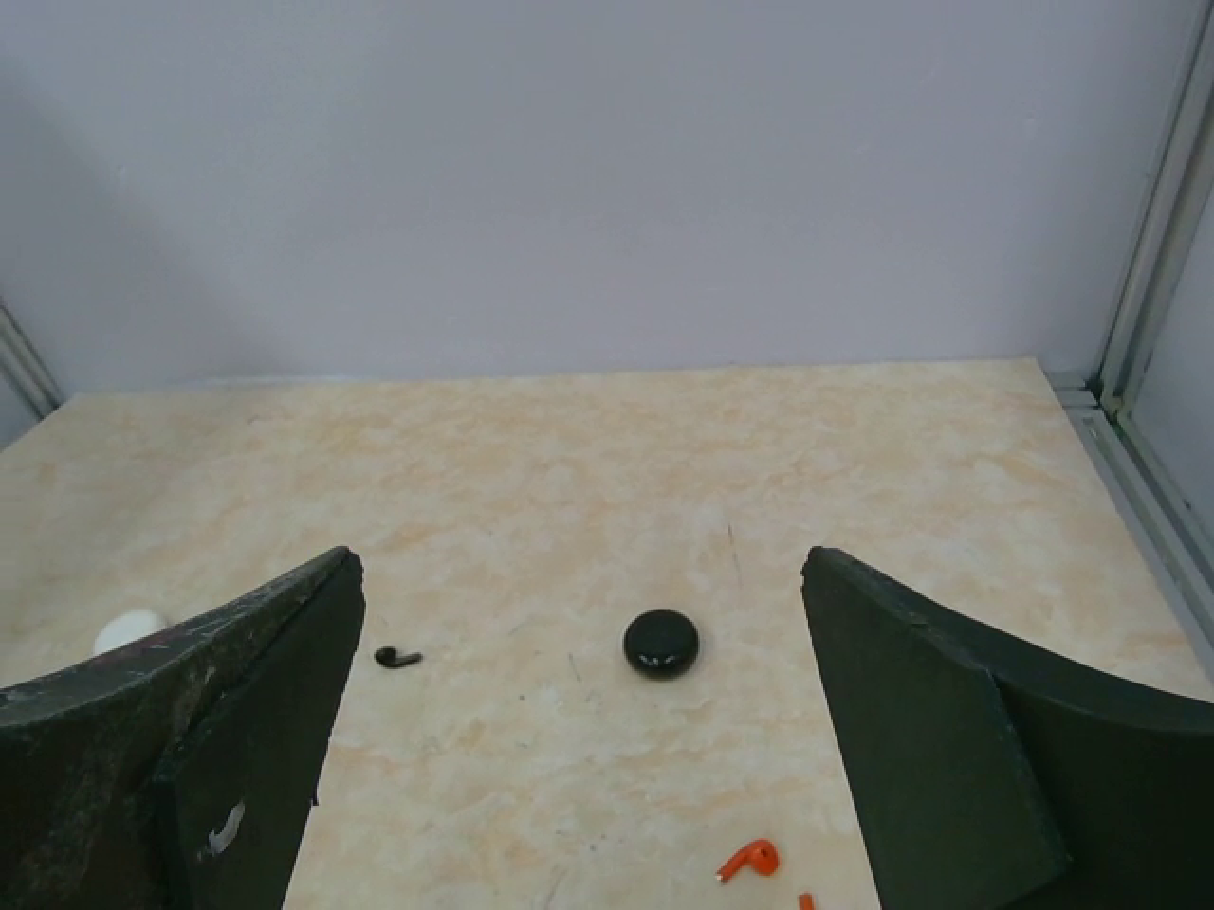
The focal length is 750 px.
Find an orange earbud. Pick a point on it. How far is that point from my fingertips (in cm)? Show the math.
Where the fingertips would meet: at (588, 562), depth ≈ 14.9 cm
Orange earbud: at (761, 854), depth ≈ 37.2 cm
Ahead = object depth − fingertip depth = 37.2 − 14.9 = 22.3 cm
Right of the fingertips ≈ 8.2 cm
Down from the fingertips ≈ 17.8 cm
Distance = √(ahead² + right² + down²) = √(22.3² + 8.2² + 17.8²) = 29.7 cm
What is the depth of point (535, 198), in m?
0.686
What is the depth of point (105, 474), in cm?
76.6
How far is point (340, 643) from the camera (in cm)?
13.5
